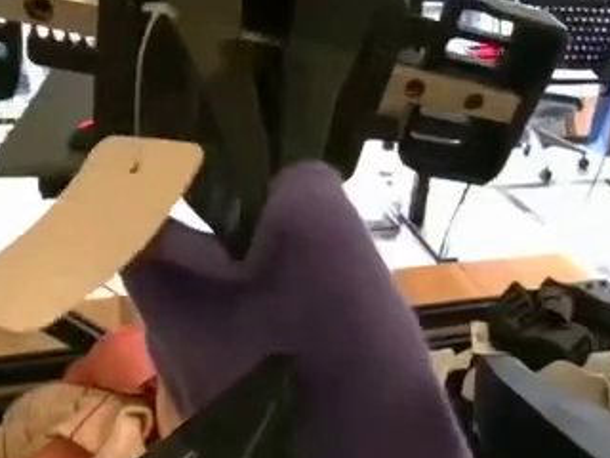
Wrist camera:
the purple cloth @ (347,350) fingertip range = 0.010 meters
